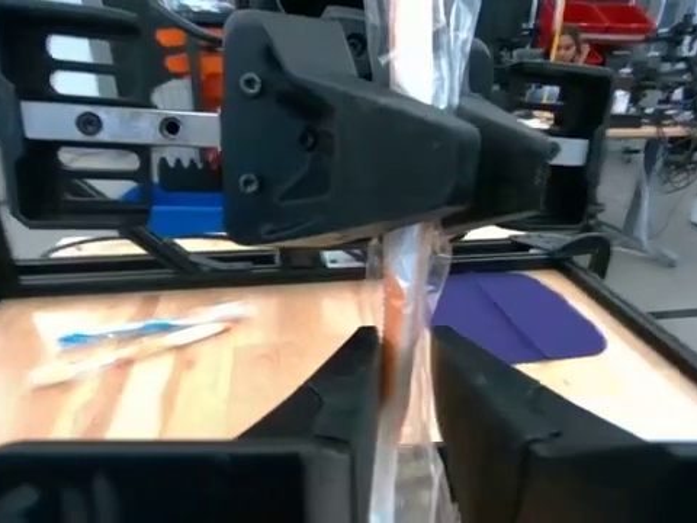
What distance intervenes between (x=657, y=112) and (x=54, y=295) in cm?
283.3

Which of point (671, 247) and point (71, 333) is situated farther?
point (671, 247)

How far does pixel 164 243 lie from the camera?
1.867 ft

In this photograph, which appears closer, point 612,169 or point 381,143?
point 381,143

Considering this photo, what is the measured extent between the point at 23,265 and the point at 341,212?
2.089 feet

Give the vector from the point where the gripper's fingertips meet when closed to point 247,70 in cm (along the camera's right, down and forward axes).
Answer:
(-3.7, -6.6, 0.6)

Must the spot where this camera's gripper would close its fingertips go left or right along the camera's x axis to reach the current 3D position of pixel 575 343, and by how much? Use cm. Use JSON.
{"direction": "right", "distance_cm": 23.3}

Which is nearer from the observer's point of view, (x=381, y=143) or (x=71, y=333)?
(x=381, y=143)

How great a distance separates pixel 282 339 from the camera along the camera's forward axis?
502mm

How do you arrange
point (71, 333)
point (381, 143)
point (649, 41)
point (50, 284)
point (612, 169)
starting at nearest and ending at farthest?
point (381, 143) < point (71, 333) < point (50, 284) < point (649, 41) < point (612, 169)

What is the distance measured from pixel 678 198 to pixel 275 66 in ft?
12.449

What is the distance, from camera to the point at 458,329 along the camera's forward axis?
1.711ft

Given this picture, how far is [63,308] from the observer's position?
0.546 metres

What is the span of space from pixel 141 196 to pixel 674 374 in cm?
51.6

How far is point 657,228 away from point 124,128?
11.367 feet

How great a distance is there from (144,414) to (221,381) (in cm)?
7.0

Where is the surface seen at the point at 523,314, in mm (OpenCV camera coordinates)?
(208, 63, 550)

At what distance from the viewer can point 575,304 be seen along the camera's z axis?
575 mm

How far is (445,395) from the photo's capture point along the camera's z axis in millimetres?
90

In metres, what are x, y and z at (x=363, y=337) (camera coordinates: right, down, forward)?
(0.003, 0.016, 0.096)

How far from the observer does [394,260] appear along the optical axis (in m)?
0.105

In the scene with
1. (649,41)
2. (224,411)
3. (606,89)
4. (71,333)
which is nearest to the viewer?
(606,89)

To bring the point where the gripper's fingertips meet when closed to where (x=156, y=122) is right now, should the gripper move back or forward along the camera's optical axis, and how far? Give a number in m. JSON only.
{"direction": "forward", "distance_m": 0.021}

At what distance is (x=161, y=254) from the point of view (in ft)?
1.876

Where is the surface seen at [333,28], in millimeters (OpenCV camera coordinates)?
(-4, -61, 122)

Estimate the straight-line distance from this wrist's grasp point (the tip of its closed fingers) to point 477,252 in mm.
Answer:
589

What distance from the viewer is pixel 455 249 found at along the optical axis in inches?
26.72
